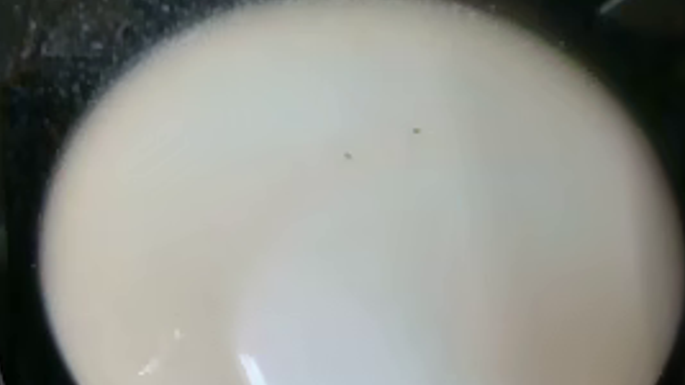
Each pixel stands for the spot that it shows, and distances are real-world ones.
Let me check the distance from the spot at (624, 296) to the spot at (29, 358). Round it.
2 in
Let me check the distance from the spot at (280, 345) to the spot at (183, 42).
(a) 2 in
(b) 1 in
b
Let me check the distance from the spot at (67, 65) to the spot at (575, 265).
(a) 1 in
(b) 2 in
b
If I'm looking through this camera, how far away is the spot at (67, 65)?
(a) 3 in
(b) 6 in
a
